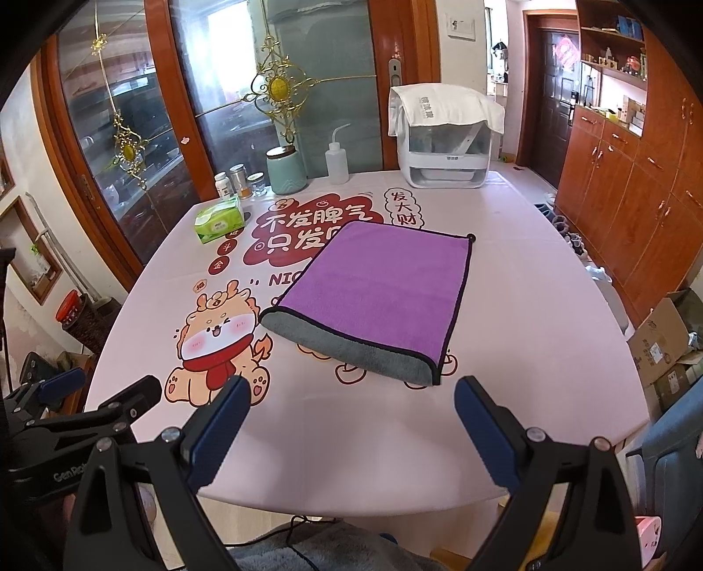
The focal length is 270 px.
Query: Estimate depth: point (557, 183).
a: 544.2 centimeters
b: 339.9 centimeters
c: 132.6 centimeters
d: 212.3 centimeters
Result: d: 212.3 centimeters
Query: Which sits in front relative to the camera, the cartoon dragon at (215, 343) or the tissue pack at (219, 220)?
a: the cartoon dragon
b: the tissue pack
Result: a: the cartoon dragon
Query: How far back from the lens is the white appliance at (443, 141)?
a: 59.4 centimeters
b: 36.0 centimeters
c: 21.8 centimeters
Result: a: 59.4 centimeters
Query: What is the distance between the camera and the table at (527, 352)?
a: 17.4 centimeters
b: 35.1 centimeters
Result: b: 35.1 centimeters
Query: From this vantage point, how far off is the squeeze bottle at (337, 164)?
a: 50.7 centimeters
b: 72.1 centimeters
Result: b: 72.1 centimeters
Query: Please estimate how far the cartoon dragon at (215, 343) lies from the table at (527, 352).
a: 52.2 centimeters
b: 31.5 centimeters
Result: a: 52.2 centimeters
Query: How much distance separates the camera from the towel at (378, 294)?
a: 45.6 centimeters
b: 22.4 centimeters
Result: a: 45.6 centimeters
